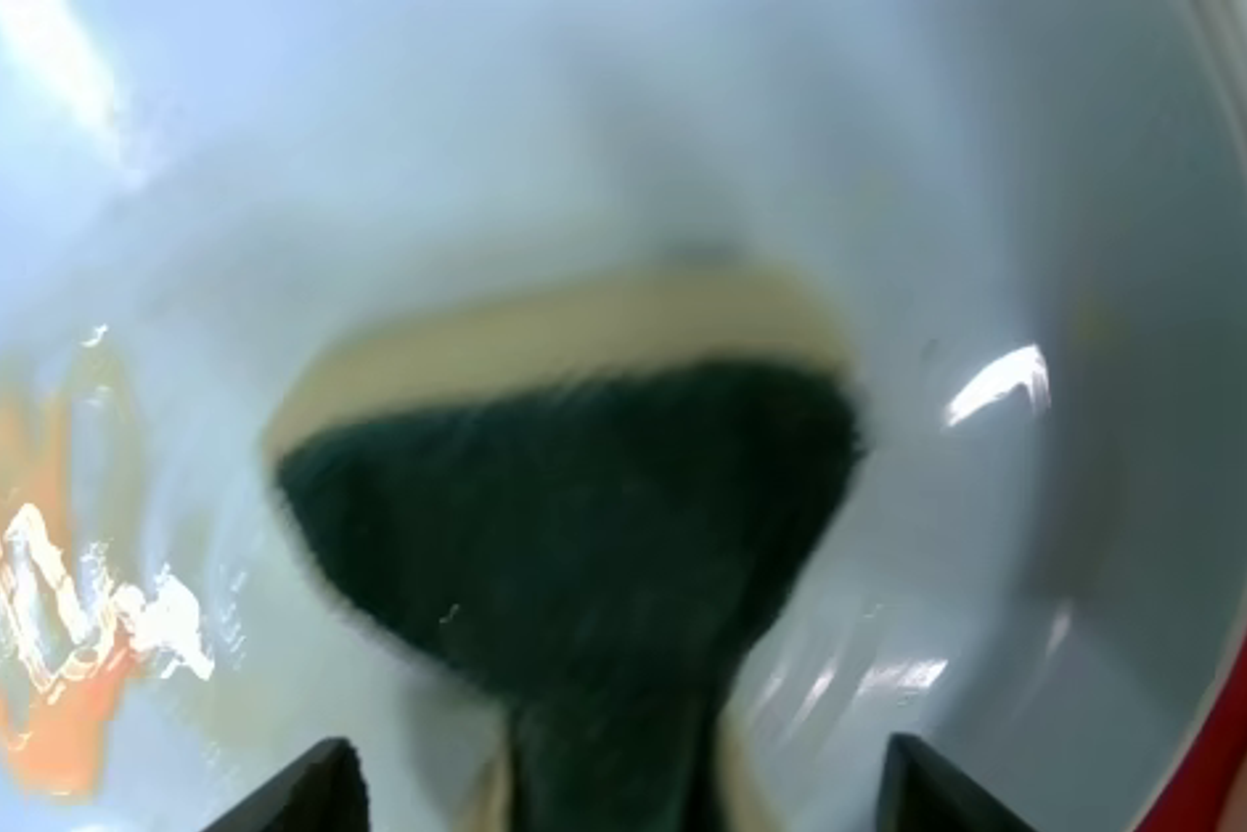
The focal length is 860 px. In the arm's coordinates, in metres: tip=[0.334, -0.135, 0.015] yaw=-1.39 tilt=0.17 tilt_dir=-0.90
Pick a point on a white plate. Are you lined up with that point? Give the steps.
White plate: pixel (165, 184)
Spot straight below the gripper: (613, 782)
Error right in the image ≈ -0.043 m
Error up in the image ≈ 0.062 m
Image right, in the arm's axes = (cos(yaw), sin(yaw)) = (cos(-1.39), sin(-1.39)) = (0.180, -0.984)
Image up, in the arm's axes = (-sin(yaw), cos(yaw)) = (0.984, 0.180)
Move = error right × image right + error up × image up = -0.043 × (0.180, -0.984) + 0.062 × (0.984, 0.180) = (0.053, 0.053) m
New position = tip + move = (0.334, -0.135) + (0.053, 0.053) = (0.387, -0.082) m
Distance to move = √(0.053² + 0.053²) = 0.075 m
Lined up (within 0.02 m)? 0.075 ≥ 0.02, so no
